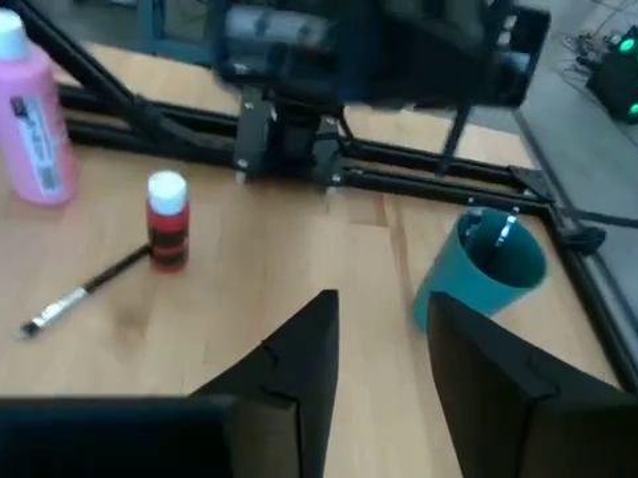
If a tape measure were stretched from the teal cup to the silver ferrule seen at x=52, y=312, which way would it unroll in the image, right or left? Left.
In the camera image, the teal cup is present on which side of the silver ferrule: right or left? Right.
